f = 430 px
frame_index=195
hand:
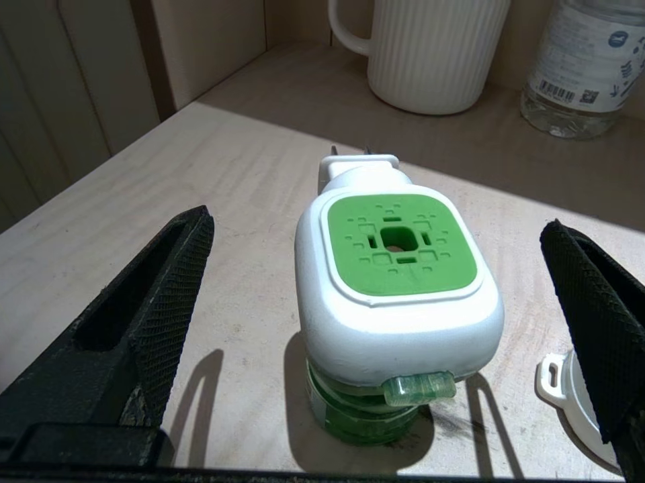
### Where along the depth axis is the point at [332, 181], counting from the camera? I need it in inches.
About 5 inches.

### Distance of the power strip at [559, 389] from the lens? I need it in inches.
About 6 inches.

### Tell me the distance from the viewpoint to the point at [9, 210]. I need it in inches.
About 39 inches.

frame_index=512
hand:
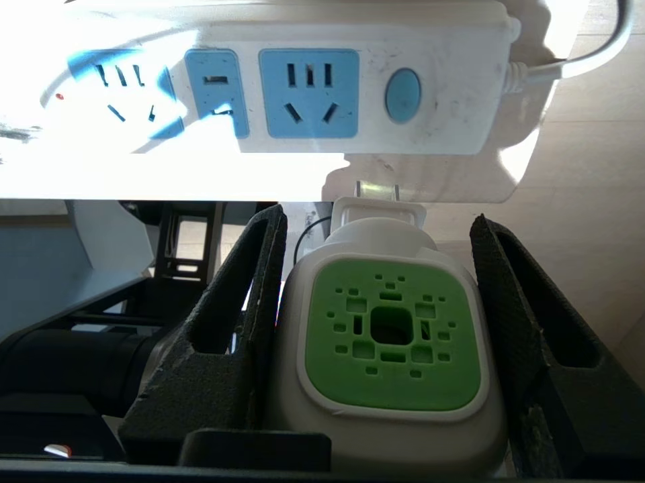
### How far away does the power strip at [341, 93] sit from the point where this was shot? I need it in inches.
About 6 inches.

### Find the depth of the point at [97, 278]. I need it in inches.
About 45 inches.

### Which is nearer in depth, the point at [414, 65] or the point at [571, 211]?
The point at [414, 65].

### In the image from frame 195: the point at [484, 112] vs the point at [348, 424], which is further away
The point at [484, 112].

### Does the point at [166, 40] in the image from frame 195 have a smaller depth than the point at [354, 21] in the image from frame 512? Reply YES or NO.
NO.

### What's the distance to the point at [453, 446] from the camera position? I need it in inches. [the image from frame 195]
About 6 inches.

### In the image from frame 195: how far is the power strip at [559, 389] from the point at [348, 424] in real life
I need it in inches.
About 3 inches.

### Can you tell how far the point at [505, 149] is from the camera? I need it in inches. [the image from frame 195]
About 11 inches.

